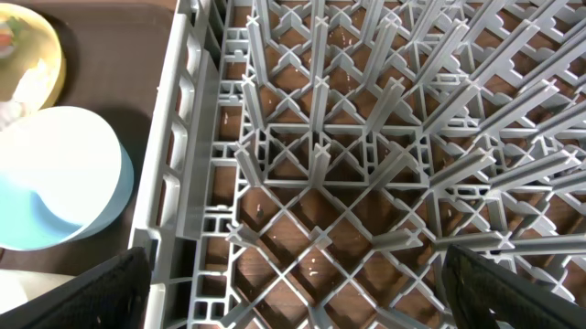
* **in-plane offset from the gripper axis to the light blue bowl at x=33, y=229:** left by 22.1 centimetres, down by 8.6 centimetres
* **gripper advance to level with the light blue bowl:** 13.3 centimetres
